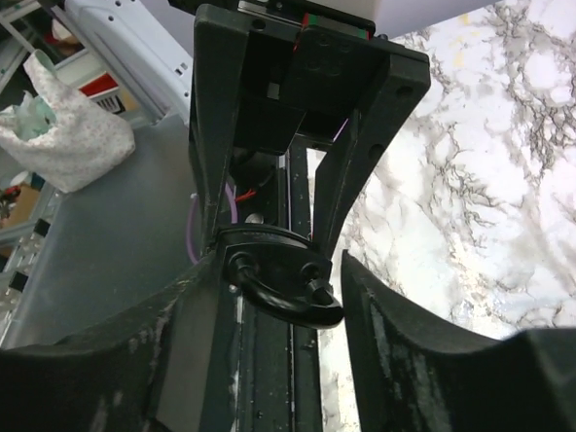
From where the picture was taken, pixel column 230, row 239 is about 177 mm away.
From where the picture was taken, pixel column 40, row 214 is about 805 mm away.
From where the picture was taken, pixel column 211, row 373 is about 98 mm away.
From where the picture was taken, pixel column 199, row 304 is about 96 mm away.
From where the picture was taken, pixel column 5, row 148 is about 682 mm away.
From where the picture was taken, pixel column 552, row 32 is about 547 mm away.
